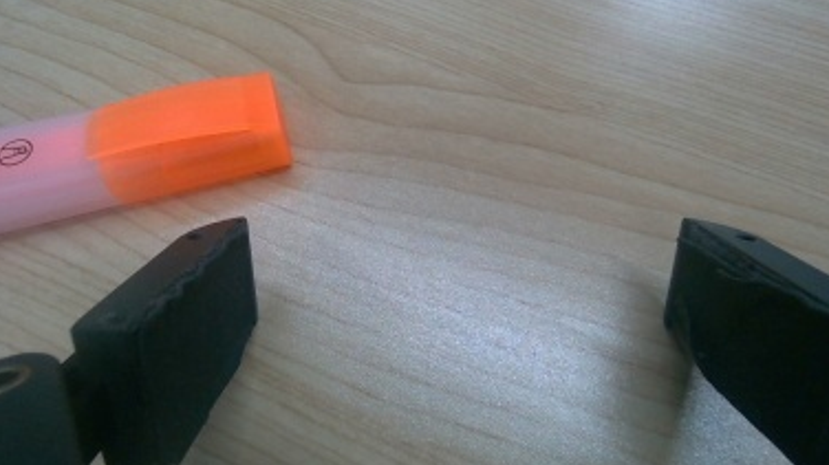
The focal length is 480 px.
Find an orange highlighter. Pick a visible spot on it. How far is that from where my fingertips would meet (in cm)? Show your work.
Where the fingertips would meet: at (456, 241), depth ≈ 11.2 cm
Orange highlighter: at (192, 135), depth ≈ 10.6 cm
Forward = object depth - fingertip depth = 10.6 - 11.2 = -0.6 cm
Right of the fingertips ≈ -5.9 cm
Down from the fingertips ≈ -2.4 cm
Straight-line distance = sqrt(forward^2 + right^2 + down^2) = sqrt((-0.6)^2 + (-5.9)^2 + (-2.4)^2) = 6.4 cm
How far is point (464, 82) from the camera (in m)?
0.132
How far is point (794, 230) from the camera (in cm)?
11.2
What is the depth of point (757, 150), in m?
0.122
